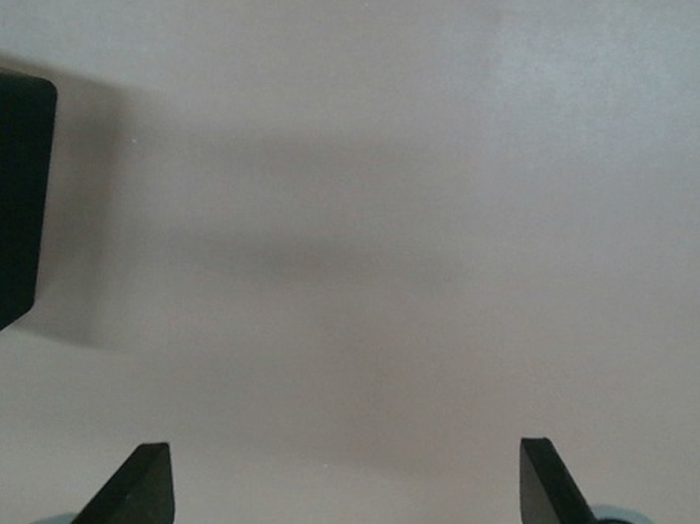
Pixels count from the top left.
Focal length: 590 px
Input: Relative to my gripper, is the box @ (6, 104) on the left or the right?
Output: left
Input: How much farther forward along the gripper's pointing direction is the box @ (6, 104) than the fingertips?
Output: 302 millimeters
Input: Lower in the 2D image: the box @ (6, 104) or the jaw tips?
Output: the jaw tips
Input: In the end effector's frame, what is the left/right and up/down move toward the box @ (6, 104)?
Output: left: 275 millimeters, up: 126 millimeters
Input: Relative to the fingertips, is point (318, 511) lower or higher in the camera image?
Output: lower
